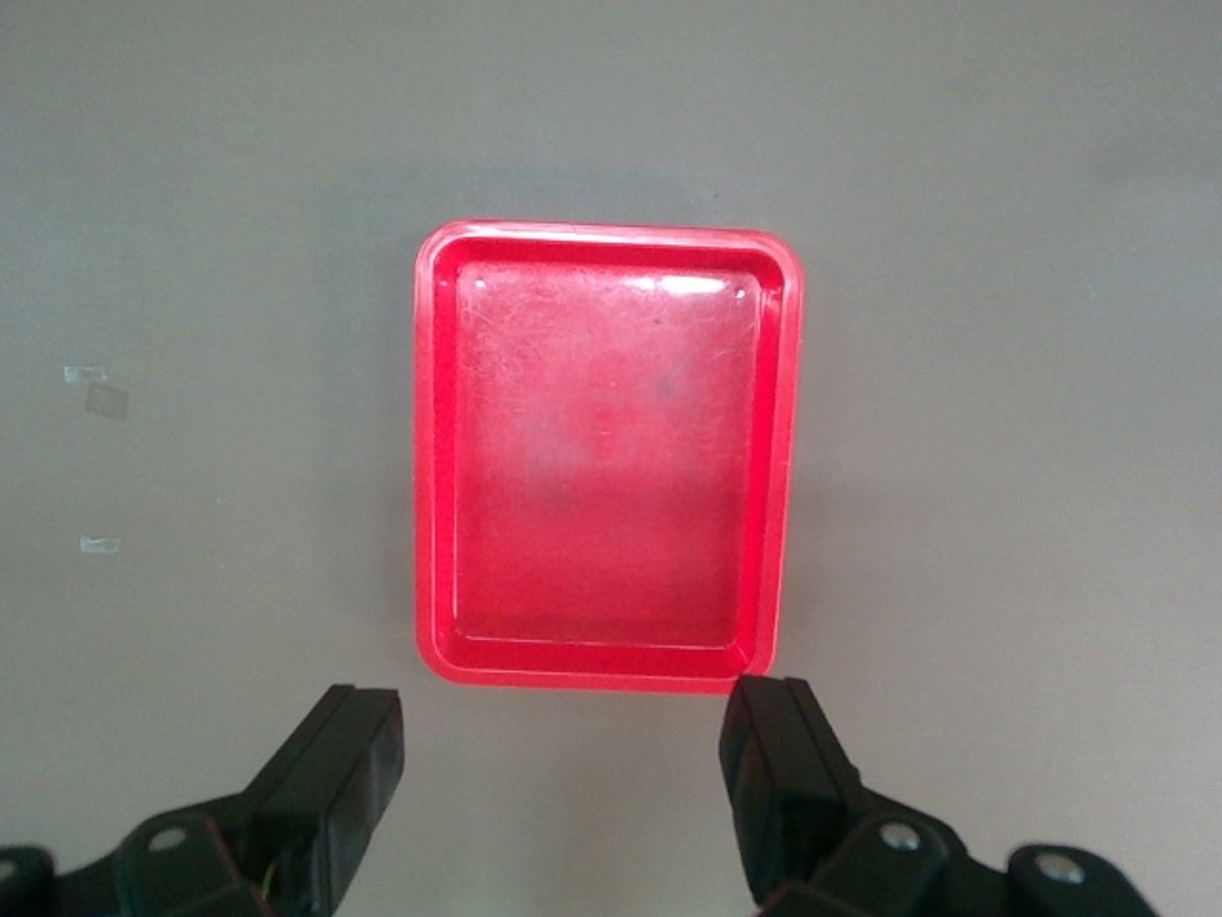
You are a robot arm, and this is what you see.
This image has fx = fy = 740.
For the red tray, the width is 26.4 centimeters.
